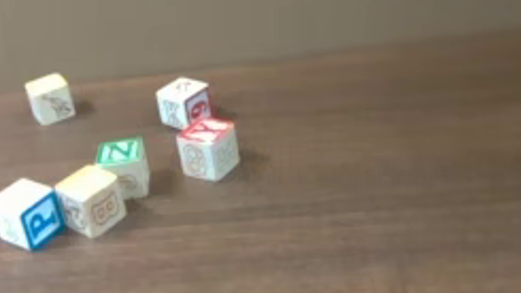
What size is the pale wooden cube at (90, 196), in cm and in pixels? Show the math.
Physical size ≈ 4.3 cm
Edges: (81, 168), (102, 232)
Apparent size = √((102 − 81)² + (232 − 168)²) = 67 px
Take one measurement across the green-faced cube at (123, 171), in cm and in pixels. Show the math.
Physical size ≈ 4.0 cm
Edges: (117, 140), (129, 198)
Apparent size = √((129 − 117)² + (198 − 140)²) = 59 px
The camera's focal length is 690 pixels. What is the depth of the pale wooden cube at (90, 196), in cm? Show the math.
Depth = focal length × physical size / apparent size = 690 × 4.3 / 67 = 44.3 cm
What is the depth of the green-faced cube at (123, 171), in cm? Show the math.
Depth = focal length × physical size / apparent size = 690 × 4.0 / 59 = 46.8 cm
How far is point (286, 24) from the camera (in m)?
0.63
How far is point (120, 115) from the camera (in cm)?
58.0
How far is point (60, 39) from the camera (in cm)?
63.8
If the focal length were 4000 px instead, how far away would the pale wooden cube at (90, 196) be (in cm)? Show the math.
Depth = focal length × physical size / apparent size = 4000 × 4.3 / 67 = 256.7 cm
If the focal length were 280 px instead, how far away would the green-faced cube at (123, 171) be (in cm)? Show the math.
Depth = focal length × physical size / apparent size = 280 × 4.0 / 59 = 19.0 cm
